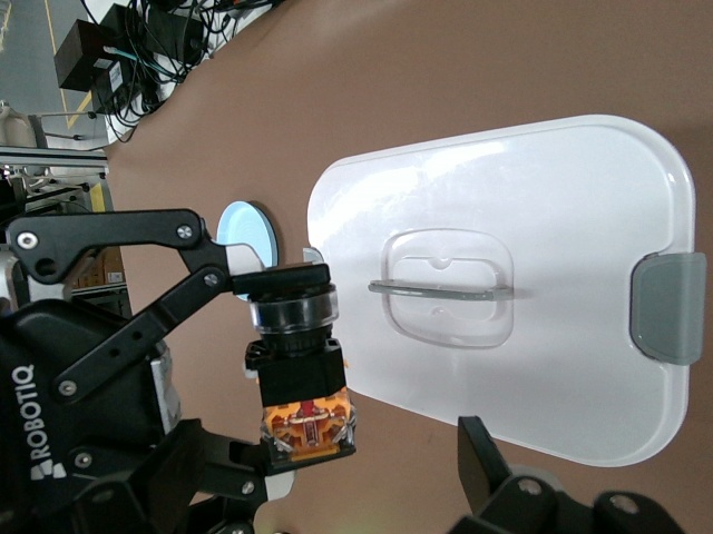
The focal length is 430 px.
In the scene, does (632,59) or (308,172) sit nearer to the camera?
(632,59)

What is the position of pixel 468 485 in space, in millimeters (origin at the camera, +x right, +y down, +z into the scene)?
(34, 68, 133)

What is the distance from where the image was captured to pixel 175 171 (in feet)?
3.18

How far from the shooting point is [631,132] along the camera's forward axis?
0.25 m

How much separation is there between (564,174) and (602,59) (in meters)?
0.19

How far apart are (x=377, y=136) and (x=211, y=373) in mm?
664

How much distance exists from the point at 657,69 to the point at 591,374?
0.881 feet

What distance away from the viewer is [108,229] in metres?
0.15

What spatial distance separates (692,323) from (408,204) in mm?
210

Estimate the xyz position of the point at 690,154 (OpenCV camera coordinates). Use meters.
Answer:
(0.274, -0.095, 0.353)

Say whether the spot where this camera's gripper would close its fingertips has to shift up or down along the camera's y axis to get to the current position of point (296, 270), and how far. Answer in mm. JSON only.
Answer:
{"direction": "up", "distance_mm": 59}

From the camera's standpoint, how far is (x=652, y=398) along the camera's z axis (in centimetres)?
26.1

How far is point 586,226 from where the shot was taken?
0.27 metres

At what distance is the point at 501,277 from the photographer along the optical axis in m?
0.32

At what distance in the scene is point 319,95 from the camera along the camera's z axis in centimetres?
63.0

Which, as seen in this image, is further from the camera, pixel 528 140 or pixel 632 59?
pixel 632 59

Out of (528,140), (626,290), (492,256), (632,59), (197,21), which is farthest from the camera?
(197,21)

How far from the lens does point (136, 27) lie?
3.160 ft

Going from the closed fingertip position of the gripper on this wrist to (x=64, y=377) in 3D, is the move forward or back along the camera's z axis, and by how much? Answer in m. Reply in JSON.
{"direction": "back", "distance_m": 0.018}

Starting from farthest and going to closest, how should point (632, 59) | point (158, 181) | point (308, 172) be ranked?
point (158, 181) > point (308, 172) > point (632, 59)

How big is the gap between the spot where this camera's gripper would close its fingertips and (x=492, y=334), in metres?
0.20

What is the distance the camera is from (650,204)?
0.25m

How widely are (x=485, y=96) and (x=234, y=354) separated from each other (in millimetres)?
672

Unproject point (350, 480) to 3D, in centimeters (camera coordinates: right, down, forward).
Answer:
(-1.4, 34.2, 69.4)

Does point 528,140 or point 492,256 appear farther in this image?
point 492,256

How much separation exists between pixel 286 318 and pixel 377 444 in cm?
55.5

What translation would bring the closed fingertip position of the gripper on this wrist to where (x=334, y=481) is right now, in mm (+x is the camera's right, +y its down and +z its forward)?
(-30, 298, 557)
